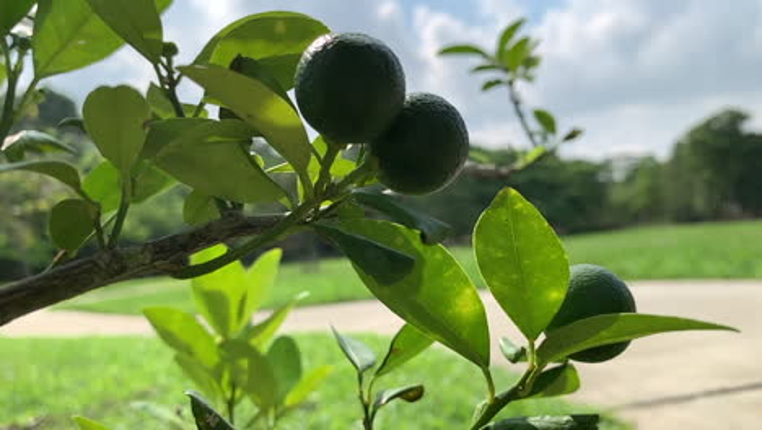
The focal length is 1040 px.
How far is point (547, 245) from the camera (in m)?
0.308
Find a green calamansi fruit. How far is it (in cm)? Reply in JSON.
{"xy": [349, 87], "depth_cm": 28.3}
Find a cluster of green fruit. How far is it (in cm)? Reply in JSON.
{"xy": [380, 113], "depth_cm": 28.5}
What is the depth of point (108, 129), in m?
0.320
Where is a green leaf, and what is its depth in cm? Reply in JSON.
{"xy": [613, 333], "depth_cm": 30.3}
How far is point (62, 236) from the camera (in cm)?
34.1
